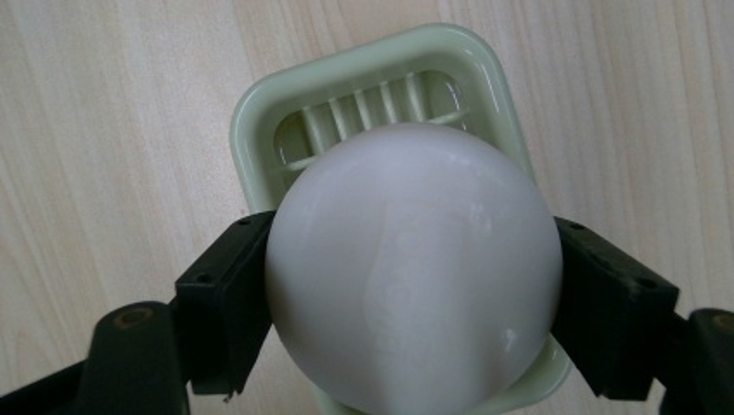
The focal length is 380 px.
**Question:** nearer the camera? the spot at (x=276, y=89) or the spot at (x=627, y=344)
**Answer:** the spot at (x=627, y=344)

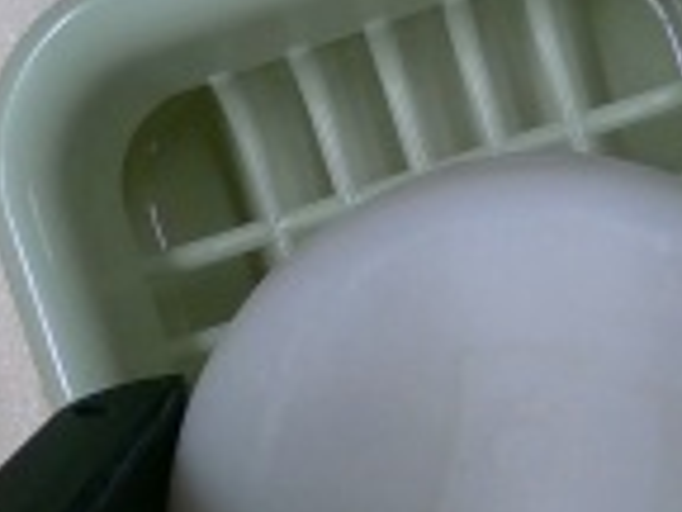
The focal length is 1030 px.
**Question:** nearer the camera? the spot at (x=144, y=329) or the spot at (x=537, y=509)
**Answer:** the spot at (x=537, y=509)

